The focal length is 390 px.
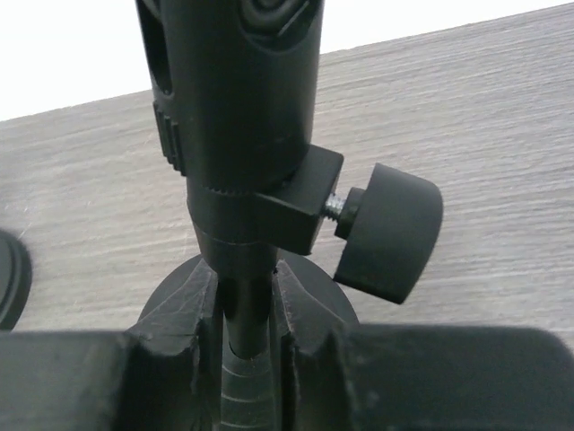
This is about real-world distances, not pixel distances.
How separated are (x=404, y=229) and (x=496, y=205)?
167 millimetres

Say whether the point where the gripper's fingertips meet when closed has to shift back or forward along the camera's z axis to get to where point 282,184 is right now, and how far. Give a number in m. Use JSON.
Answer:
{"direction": "back", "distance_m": 0.067}

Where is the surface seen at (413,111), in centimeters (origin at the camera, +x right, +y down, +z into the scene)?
(8.4, -6.9, 26.7)

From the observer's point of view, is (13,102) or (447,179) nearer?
(447,179)

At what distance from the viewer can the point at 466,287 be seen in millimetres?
203

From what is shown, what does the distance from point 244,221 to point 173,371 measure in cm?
3.4

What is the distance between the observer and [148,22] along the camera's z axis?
6.4 cm

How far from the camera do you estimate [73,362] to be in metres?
0.035

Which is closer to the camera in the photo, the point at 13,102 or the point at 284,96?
the point at 284,96

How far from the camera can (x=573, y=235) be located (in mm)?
207

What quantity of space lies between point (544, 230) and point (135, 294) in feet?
0.760

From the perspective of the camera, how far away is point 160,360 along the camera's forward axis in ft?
0.178

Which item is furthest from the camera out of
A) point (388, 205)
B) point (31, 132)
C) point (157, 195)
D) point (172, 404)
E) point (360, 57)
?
point (31, 132)

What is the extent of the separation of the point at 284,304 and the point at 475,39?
0.924 feet

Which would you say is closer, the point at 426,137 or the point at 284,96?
the point at 284,96

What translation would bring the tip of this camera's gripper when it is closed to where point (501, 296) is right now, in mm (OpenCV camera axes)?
(120, 20, 49)

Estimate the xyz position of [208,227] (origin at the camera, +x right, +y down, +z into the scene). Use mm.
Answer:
(-18, 3, 89)

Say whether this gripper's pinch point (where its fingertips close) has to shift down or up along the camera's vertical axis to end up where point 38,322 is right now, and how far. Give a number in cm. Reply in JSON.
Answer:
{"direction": "down", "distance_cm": 4.9}

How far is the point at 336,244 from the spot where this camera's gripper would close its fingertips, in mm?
90

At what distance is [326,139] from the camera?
0.269m

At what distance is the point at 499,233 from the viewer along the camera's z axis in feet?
0.702

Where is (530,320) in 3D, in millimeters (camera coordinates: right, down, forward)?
(114, 49, 190)

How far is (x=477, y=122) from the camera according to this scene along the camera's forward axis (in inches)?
10.00

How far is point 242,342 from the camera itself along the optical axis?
0.129 m

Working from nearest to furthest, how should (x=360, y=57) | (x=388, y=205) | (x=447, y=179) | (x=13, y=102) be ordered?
(x=388, y=205), (x=447, y=179), (x=360, y=57), (x=13, y=102)

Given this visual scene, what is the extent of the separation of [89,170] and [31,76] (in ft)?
0.488

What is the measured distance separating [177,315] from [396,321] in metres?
0.142
